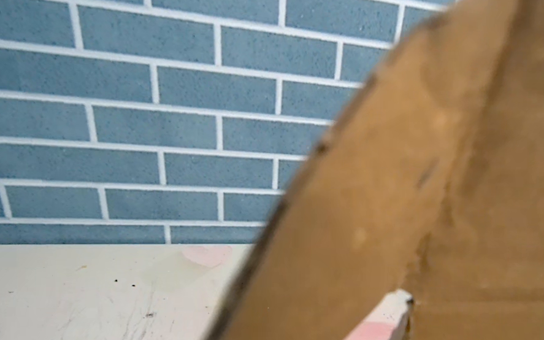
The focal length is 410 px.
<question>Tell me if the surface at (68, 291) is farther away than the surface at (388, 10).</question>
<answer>No</answer>
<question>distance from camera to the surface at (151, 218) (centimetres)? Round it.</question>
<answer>52 cm</answer>
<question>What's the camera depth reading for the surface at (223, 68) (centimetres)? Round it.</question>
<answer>48 cm</answer>
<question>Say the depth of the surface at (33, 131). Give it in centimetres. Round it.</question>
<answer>49 cm</answer>
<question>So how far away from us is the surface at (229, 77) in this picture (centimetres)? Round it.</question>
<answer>48 cm</answer>
